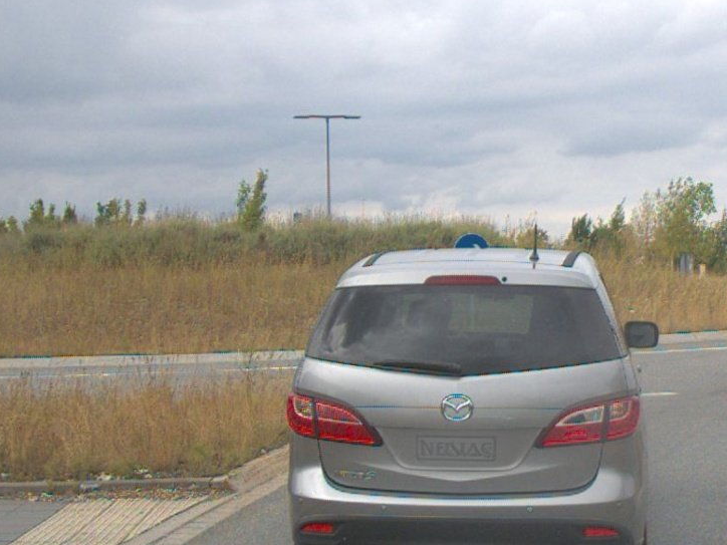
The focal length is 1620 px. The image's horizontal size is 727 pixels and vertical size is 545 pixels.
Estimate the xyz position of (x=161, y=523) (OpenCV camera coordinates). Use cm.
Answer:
(-123, 146, 998)

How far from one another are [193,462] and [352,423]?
14.2 ft

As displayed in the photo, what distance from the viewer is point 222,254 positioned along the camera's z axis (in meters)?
30.4

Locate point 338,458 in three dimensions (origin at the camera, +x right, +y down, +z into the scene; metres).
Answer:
(-0.11, 0.79, 7.27)

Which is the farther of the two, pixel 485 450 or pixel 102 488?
pixel 102 488

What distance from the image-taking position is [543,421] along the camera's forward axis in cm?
711

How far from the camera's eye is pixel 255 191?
33461 millimetres

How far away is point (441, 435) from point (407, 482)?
25cm

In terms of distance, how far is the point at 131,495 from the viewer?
35.7 feet

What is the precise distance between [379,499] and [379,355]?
614 mm

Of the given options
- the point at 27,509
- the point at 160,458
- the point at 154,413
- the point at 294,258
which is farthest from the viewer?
the point at 294,258

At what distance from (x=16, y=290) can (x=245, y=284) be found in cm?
434

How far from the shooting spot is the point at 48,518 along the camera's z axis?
10161 mm

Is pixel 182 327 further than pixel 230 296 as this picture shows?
No

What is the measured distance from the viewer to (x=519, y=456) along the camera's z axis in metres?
7.13

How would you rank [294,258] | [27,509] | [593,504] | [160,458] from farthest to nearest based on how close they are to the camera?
1. [294,258]
2. [160,458]
3. [27,509]
4. [593,504]

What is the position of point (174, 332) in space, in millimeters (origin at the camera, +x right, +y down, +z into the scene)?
(-2893, 888, 25143)

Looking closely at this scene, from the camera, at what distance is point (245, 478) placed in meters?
11.1

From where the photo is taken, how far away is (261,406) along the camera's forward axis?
504 inches

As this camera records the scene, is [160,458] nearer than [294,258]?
Yes

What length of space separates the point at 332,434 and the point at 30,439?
5157 millimetres

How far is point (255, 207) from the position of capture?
3341 cm

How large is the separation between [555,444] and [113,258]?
24.5 meters
